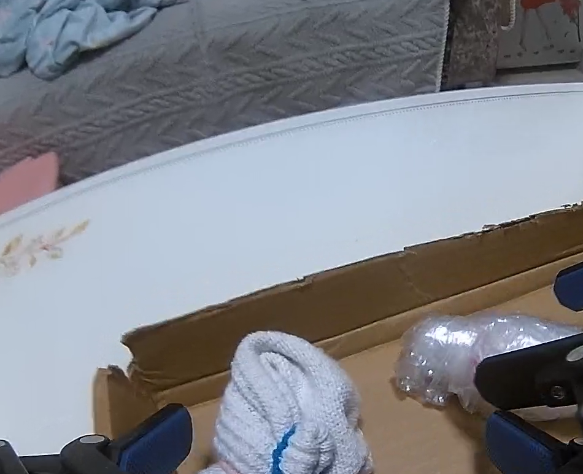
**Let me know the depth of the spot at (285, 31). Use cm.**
91.4 cm

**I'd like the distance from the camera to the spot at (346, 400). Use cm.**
14.9 cm

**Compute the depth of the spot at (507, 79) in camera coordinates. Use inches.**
51.9 in

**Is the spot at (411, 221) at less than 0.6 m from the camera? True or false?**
True

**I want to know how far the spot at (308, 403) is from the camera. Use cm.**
14.6 cm

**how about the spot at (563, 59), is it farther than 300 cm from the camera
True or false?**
False

